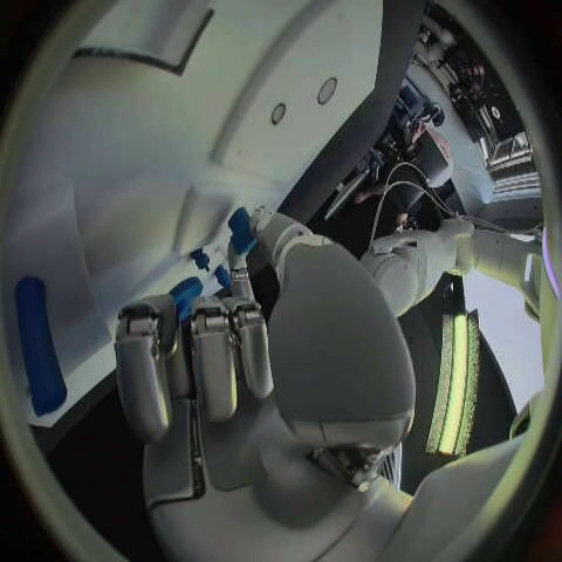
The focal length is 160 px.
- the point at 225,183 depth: 0.099 m
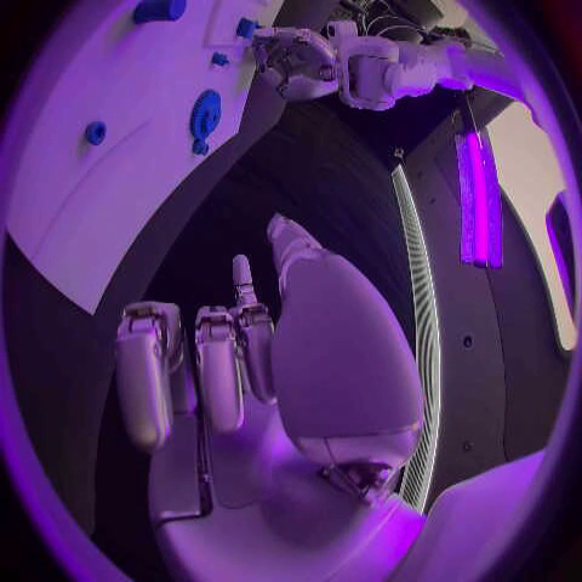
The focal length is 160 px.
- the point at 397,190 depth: 1.784 m
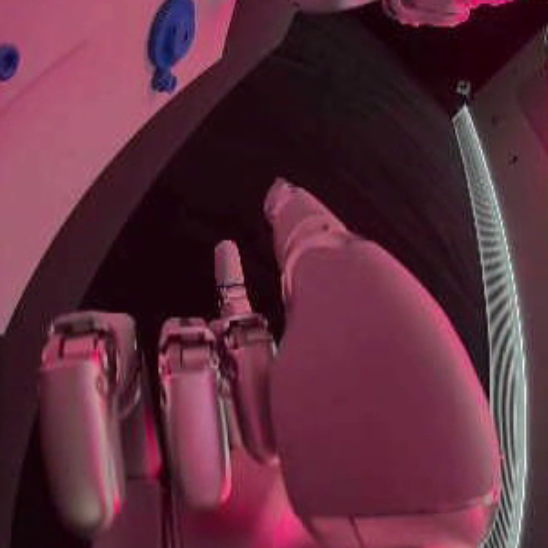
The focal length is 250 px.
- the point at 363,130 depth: 1.129 m
